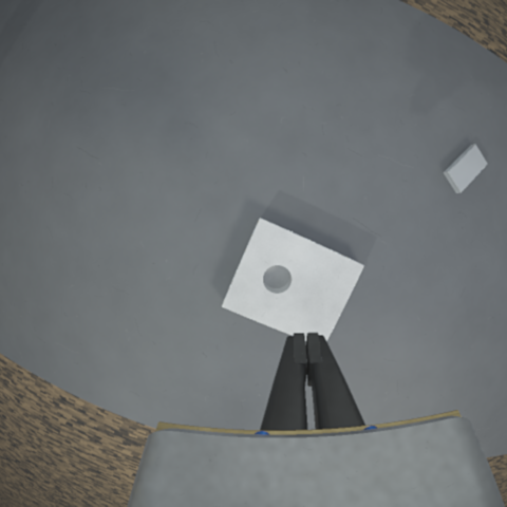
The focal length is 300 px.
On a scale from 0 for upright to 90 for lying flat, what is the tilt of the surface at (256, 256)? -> roughly 90°
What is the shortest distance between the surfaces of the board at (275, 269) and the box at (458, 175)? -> roughly 12.4 cm
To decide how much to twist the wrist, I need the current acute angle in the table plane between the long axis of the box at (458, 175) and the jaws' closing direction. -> roughly 40°
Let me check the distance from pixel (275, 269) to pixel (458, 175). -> roughly 19.9 cm
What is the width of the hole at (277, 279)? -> roughly 2.3 cm
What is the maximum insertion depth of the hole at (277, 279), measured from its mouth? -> roughly 1.7 cm
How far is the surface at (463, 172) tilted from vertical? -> roughly 90°
